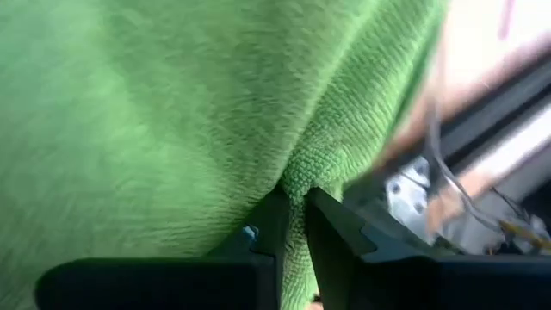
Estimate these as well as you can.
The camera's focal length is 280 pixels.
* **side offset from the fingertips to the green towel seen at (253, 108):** left: 1.8cm
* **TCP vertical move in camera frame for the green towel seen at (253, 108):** up
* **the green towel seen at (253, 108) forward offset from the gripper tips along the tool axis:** 0.9cm
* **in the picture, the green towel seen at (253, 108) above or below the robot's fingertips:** above
